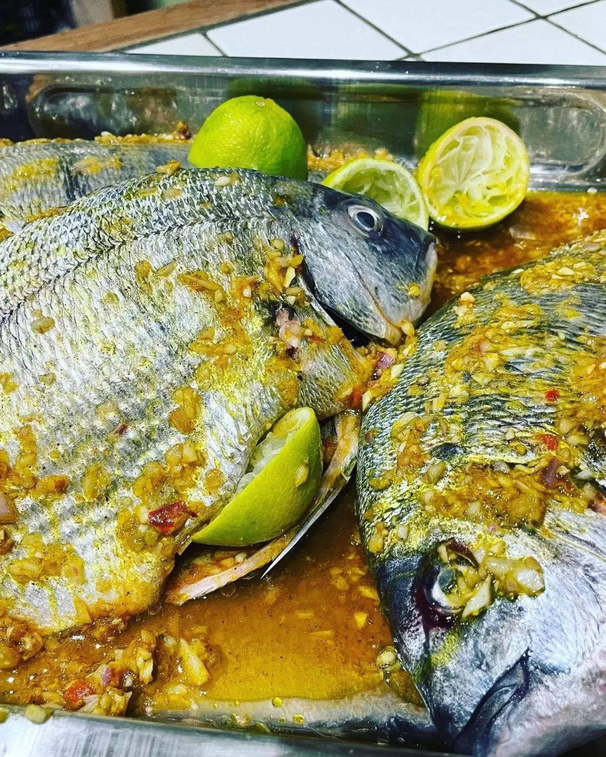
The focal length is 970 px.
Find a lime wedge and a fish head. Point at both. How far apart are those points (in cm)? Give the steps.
Lime wedge: at (272, 484), depth: about 31.9 cm
Fish head: at (367, 263), depth: about 35.8 cm
Offset in the image plane: about 8.4 cm
Depth offset = 35.8 - 31.9 = 3.9 cm
Straight-line distance = sqrt(offset in the image plane^2 + depth offset^2) = sqrt(8.4^2 + 3.9^2) = 9.3 cm
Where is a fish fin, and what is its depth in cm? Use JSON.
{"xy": [283, 543], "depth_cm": 34.1}
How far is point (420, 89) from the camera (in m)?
0.43
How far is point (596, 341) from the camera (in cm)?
31.9
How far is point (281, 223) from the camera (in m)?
0.35
